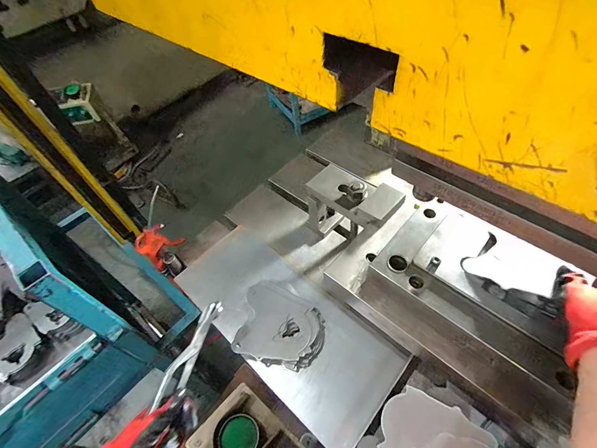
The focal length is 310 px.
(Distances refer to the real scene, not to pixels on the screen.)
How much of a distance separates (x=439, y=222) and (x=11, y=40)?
0.712 metres

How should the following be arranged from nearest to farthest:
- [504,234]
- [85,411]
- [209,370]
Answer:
[504,234], [85,411], [209,370]

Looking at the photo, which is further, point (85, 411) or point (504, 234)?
point (85, 411)

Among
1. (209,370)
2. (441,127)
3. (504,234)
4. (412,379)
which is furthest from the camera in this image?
(209,370)

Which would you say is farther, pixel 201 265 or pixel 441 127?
pixel 201 265

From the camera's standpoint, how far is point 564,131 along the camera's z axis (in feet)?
0.347

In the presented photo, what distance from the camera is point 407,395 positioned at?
453 millimetres

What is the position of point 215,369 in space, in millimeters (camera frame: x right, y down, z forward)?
(-320, 563, 1198)

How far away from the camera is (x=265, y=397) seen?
1259 mm

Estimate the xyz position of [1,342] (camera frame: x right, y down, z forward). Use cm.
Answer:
(-74.8, 29.7, 77.7)

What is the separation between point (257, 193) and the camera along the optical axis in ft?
2.651

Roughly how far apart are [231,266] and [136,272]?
1.362 meters

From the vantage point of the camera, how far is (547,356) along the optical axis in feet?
1.186

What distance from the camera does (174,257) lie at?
68.8 centimetres

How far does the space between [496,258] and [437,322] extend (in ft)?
0.409

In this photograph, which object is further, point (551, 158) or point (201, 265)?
point (201, 265)

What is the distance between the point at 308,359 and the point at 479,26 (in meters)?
0.548

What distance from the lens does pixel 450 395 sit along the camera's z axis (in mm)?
478

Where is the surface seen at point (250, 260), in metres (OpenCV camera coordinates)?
(-0.111, 0.085, 0.715)

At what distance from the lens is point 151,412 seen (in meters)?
0.401

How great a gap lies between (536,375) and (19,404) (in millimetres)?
802

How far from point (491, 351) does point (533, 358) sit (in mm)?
43

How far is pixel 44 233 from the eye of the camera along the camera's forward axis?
3.391 feet
